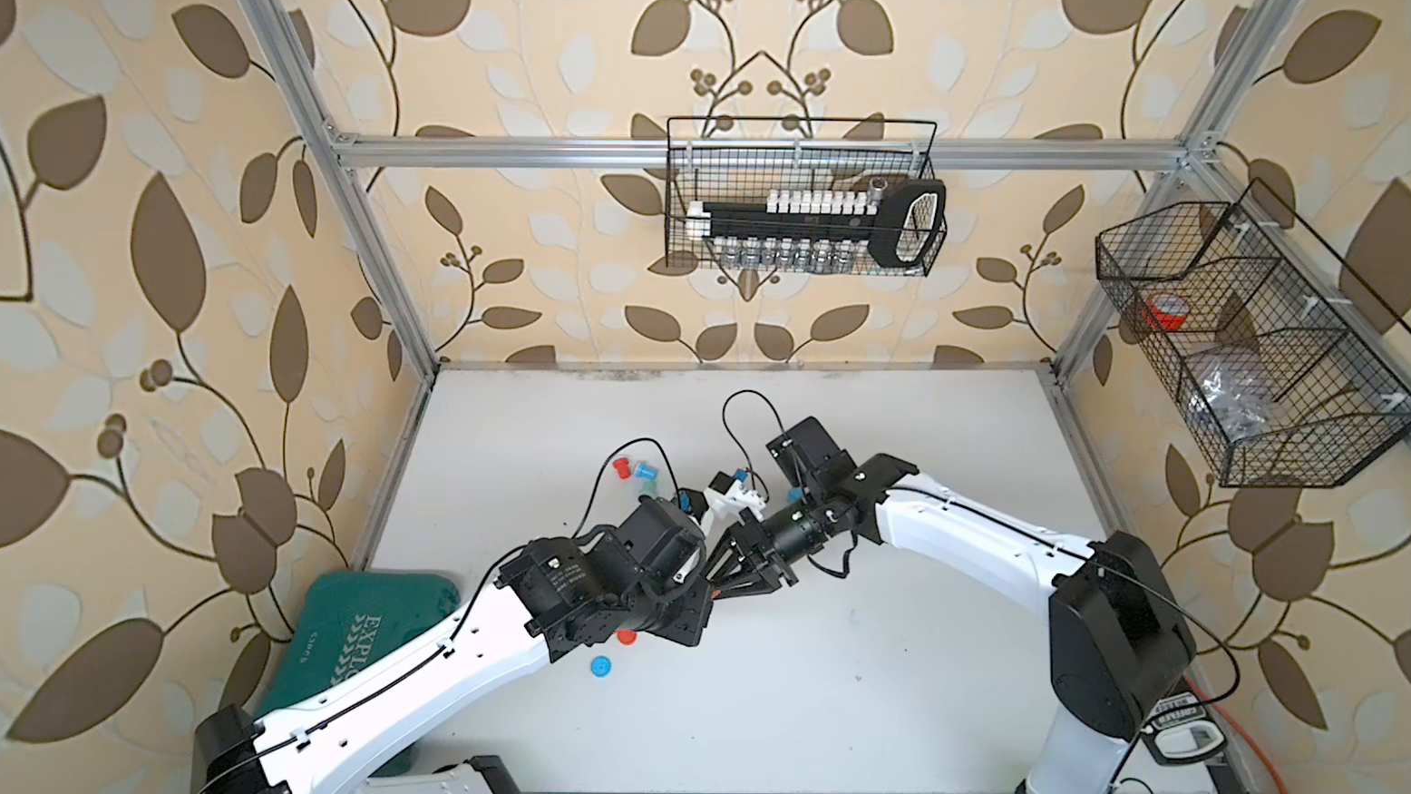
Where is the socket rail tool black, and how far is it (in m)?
(897, 220), 0.846 m
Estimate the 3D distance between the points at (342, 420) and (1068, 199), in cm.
113.9
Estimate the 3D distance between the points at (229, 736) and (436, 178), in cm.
80.6
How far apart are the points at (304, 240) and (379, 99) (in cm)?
21.5
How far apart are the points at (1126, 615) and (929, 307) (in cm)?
74.8
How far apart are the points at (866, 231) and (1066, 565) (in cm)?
51.3
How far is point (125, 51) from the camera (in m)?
0.62
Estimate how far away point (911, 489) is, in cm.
61.9
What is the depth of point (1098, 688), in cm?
47.8
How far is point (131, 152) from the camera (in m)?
0.64
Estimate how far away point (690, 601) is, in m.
0.65
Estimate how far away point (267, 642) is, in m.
0.84
